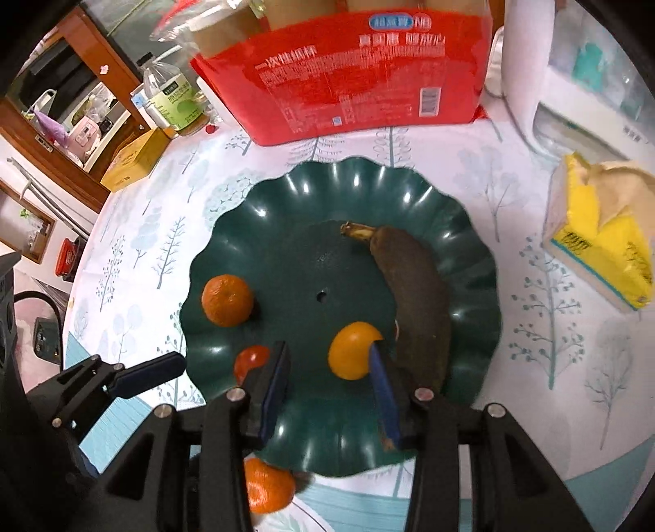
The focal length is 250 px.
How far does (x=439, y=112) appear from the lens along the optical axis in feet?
0.67

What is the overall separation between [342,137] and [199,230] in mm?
192

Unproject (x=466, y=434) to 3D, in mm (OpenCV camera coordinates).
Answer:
(46, 52, 63)

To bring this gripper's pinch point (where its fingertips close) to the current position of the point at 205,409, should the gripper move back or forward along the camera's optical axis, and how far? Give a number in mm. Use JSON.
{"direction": "back", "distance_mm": 62}

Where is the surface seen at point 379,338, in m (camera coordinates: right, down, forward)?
(0.029, 0.032, 0.137)

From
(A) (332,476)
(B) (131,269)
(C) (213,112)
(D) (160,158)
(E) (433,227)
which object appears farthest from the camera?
(D) (160,158)

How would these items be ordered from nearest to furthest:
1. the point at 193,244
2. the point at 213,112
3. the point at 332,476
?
1. the point at 332,476
2. the point at 193,244
3. the point at 213,112

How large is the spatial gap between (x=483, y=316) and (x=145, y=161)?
0.55 meters

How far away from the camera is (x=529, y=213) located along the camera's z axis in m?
0.17

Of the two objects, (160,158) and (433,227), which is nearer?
(433,227)

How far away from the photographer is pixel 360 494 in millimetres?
133

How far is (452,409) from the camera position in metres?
0.07

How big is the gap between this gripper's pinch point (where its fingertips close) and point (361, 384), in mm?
48

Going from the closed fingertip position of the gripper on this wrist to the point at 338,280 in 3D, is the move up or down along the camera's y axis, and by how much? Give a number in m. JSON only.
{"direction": "up", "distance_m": 0.037}

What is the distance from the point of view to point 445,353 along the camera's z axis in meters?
0.13

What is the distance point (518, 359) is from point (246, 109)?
13.02 inches

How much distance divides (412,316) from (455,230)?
76 mm

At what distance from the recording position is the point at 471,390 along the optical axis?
0.400 ft

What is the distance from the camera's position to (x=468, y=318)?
0.14m

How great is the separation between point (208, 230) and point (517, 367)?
31.5 cm

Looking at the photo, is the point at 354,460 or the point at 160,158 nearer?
the point at 354,460

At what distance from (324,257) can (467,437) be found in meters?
0.16

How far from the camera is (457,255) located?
15.7 cm

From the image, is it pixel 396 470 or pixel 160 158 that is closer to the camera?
pixel 396 470

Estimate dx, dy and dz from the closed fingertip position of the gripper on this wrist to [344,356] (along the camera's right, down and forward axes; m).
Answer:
(0.008, 0.006, 0.008)

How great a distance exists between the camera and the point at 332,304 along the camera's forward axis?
0.590ft

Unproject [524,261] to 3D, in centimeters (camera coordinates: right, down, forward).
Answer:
(16.0, -1.6, 15.9)
